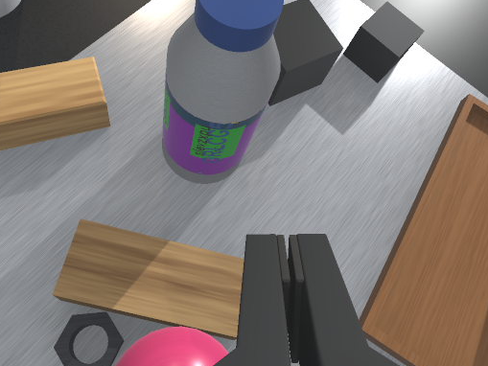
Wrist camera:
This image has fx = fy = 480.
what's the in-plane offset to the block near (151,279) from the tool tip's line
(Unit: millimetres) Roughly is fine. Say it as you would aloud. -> Left: fifty-two millimetres / down: seventy-four millimetres.
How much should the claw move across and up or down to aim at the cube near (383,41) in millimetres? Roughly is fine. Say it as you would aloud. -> Right: seventy-eight millimetres / up: nine millimetres.
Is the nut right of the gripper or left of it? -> Left.
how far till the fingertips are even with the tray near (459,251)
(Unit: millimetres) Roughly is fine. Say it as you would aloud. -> One hundred thirty-five millimetres.
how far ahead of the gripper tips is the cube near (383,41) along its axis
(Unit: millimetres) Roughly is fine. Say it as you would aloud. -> Two hundred four millimetres.
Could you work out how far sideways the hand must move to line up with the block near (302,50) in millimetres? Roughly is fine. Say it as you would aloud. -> Right: twenty-four millimetres.
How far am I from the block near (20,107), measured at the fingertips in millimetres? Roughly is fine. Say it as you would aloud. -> One hundred seventy-nine millimetres.
